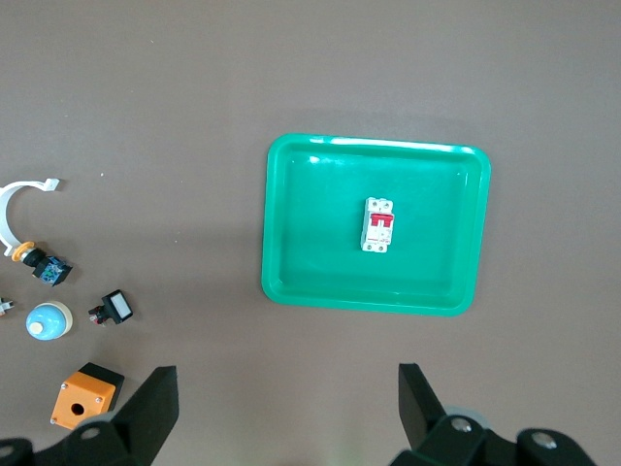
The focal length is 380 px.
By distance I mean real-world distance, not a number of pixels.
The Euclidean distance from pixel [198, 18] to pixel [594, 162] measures 64.3 centimeters.
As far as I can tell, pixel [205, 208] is 60.5 centimeters from the camera.
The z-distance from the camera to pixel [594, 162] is 57.2 centimeters.
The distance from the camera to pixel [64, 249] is 62.3 centimeters.
